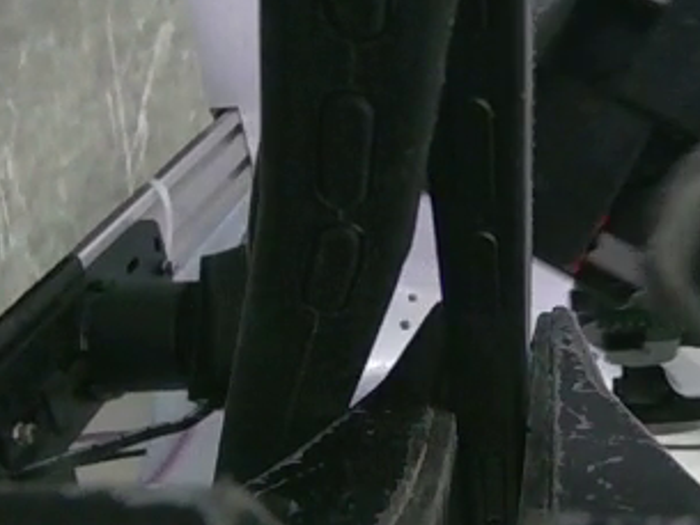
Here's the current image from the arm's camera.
[request] Kindly provide the distance between the surface at <646, 118> and the surface at <462, 251>. I need it in millimetres. Use a full sentence.
[reply] A string stretched from the surface at <646, 118> to the surface at <462, 251> would measure 185 millimeters.
[request] Looking at this photo, is the surface at <150, 170> farther from the camera than the surface at <182, 310>?
[reply] Yes.
[request] How far apart are the surface at <182, 310> and the surface at <104, 365> in real space, point to point (millimetres)? Use a full sentence.
[reply] The real-world distance between the surface at <182, 310> and the surface at <104, 365> is approximately 53 millimeters.
[request] I need to know if the surface at <104, 365> is closer than 400 millimeters to the camera.
[reply] No.
[request] am i right that the surface at <462, 251> is further from camera than the surface at <136, 349>
[reply] No.
